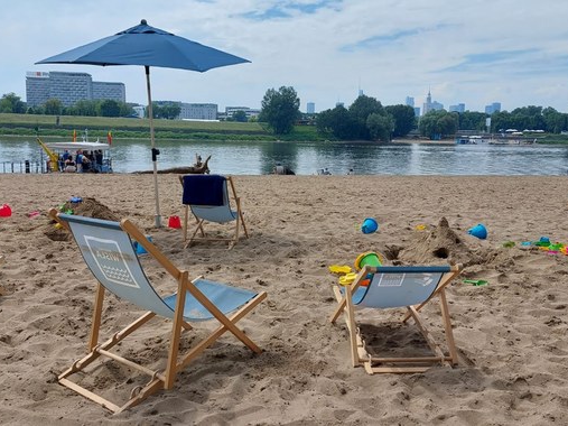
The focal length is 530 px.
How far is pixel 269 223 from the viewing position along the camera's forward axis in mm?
6880

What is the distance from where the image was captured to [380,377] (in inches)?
107

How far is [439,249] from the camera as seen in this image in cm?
500

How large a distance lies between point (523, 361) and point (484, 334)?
0.39 meters

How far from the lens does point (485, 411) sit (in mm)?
2422

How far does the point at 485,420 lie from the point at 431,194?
8.97 m

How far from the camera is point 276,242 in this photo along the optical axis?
18.8ft

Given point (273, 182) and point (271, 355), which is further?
point (273, 182)

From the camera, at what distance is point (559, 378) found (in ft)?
9.05

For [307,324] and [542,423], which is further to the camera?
[307,324]

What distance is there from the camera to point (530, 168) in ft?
114

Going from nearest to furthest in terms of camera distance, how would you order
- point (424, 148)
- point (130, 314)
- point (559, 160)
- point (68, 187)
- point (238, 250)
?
1. point (130, 314)
2. point (238, 250)
3. point (68, 187)
4. point (559, 160)
5. point (424, 148)

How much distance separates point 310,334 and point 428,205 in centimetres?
623

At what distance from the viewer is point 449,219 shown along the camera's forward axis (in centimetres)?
756

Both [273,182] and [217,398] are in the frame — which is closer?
[217,398]

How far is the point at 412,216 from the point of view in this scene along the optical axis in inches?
302

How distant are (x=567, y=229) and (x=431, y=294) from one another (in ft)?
15.8

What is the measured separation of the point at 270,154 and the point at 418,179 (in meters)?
34.0

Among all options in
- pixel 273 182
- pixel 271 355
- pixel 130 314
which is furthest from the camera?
pixel 273 182

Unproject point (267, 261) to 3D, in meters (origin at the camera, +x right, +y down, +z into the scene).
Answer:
(-0.16, 0.46, 4.95)

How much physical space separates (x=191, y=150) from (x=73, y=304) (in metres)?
46.5

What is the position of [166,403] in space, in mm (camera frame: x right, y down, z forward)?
(-542, 875, 2415)

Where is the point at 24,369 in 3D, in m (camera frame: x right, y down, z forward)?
(-1.35, 0.81, 2.70)
